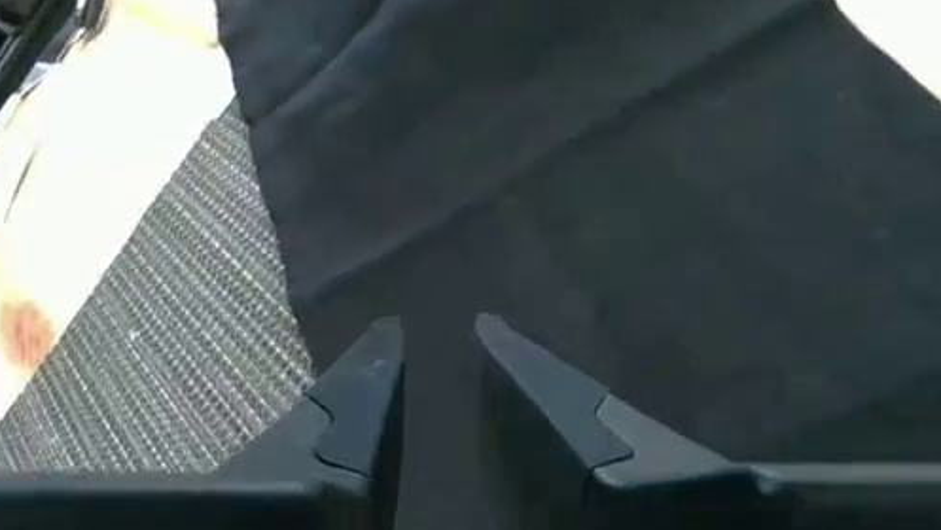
The horizontal and vertical correction to target the cloth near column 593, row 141 is 6.6 cm right and 1.0 cm up.
The remaining forward travel before the fingers are even with the cloth is 14.0 cm.
